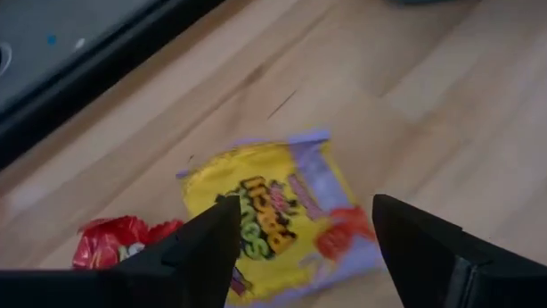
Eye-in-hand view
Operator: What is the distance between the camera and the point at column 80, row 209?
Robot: 161 millimetres
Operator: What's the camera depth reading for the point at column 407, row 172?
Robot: 147 millimetres
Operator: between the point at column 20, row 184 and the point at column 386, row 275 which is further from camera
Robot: The point at column 20, row 184
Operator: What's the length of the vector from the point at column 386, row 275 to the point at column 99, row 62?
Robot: 203 millimetres
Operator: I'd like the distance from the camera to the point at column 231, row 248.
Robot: 91 millimetres
